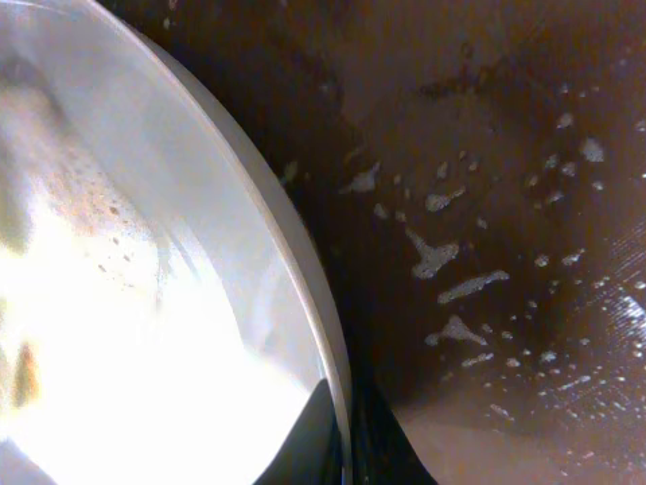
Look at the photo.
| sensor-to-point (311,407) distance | 7.8 cm |
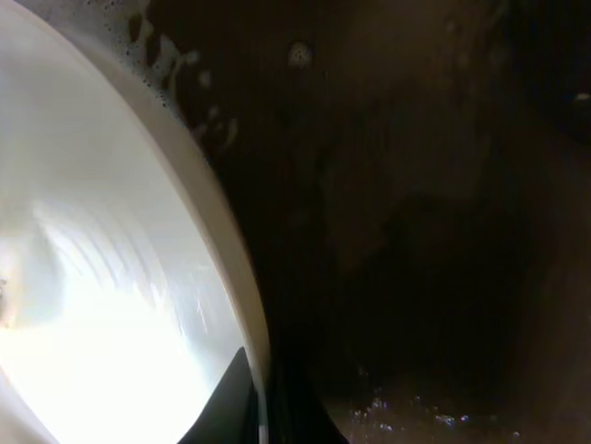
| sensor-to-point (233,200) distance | 9.0 cm |
